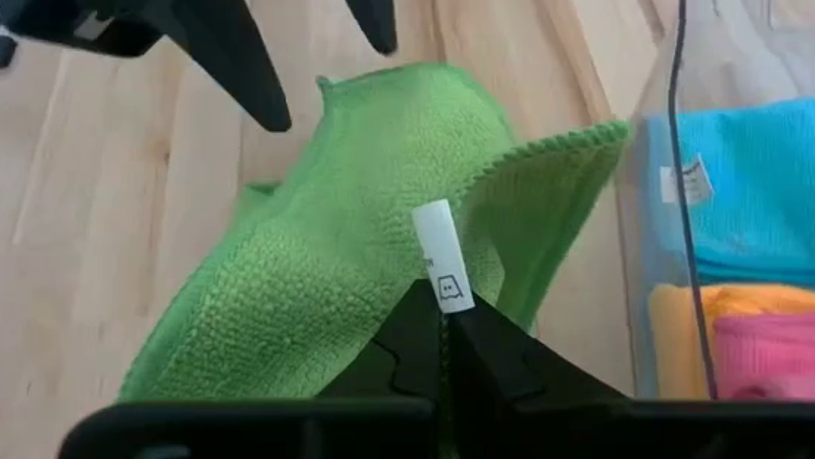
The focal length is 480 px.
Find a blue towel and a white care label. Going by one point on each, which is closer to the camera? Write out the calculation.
Blue towel: at (784, 220), depth ≈ 21.5 cm
White care label: at (435, 223), depth ≈ 9.5 cm
Comparison: 9.5 < 21.5
Answer: white care label
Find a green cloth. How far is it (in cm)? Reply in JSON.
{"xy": [280, 307], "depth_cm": 11.1}
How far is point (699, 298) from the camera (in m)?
0.182
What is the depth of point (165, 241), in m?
0.279
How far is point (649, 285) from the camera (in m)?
0.236
